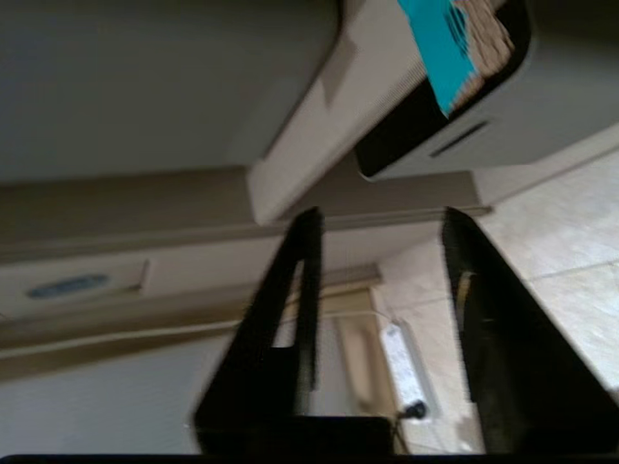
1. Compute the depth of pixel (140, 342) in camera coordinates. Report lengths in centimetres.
Approx. 89.7 centimetres.
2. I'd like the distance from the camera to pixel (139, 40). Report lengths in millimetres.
Approx. 240 millimetres.
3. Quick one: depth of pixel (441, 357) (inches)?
Approx. 35.9 inches.
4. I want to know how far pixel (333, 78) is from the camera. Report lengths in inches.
Approx. 12.7 inches.
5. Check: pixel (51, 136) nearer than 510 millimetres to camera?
Yes.
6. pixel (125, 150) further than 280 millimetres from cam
Yes.
